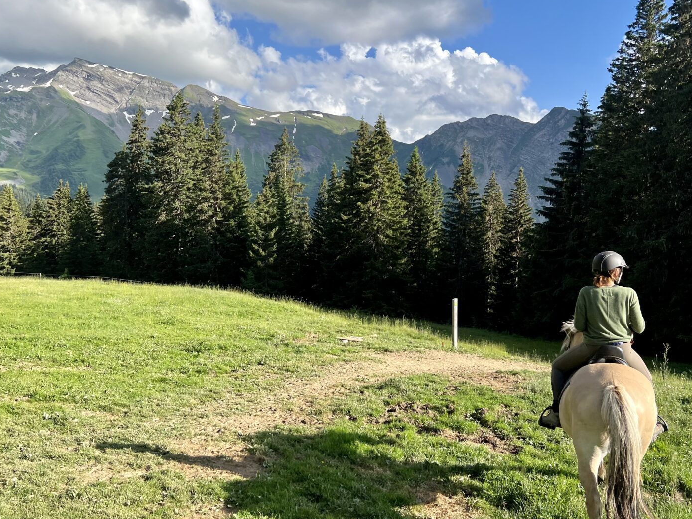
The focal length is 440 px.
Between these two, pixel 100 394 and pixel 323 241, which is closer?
pixel 100 394

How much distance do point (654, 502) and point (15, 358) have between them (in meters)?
13.7

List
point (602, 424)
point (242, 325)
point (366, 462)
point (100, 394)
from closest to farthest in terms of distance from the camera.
1. point (602, 424)
2. point (366, 462)
3. point (100, 394)
4. point (242, 325)

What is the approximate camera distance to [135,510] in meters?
5.23

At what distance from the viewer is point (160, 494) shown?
565 centimetres

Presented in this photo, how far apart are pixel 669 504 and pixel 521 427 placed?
275 centimetres

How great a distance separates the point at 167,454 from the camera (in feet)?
22.5

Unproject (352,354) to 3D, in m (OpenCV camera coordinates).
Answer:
(0.19, 3.13, 14.62)

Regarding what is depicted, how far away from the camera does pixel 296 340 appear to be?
15.9m

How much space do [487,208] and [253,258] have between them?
22.1 meters

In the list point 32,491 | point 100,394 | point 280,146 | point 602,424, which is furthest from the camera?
point 280,146

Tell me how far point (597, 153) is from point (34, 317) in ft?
98.5

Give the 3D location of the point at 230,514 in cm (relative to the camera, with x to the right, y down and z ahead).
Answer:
(-142, 308, 536)

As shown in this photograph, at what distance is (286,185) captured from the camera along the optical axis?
1800 inches

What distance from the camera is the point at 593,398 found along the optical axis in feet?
15.7

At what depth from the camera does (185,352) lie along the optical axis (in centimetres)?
1310

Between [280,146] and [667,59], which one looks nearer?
[667,59]

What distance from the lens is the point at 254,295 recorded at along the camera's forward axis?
26343mm

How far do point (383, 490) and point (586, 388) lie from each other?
2929 millimetres

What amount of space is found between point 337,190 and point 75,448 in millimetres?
31147

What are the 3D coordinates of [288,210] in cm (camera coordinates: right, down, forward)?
(-547, -467, 4071)

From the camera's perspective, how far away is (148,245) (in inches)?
1576

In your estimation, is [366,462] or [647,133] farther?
[647,133]
